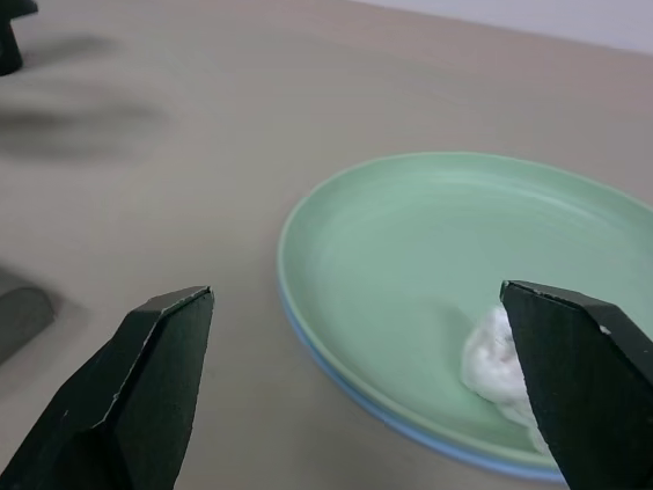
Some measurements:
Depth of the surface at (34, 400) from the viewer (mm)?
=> 158 mm
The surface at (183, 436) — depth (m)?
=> 0.081 m
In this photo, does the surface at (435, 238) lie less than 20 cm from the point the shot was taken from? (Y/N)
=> N
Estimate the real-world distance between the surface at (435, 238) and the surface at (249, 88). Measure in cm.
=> 21.9 cm
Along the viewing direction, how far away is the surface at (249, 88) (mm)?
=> 375 mm
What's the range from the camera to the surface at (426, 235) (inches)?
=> 9.5 in
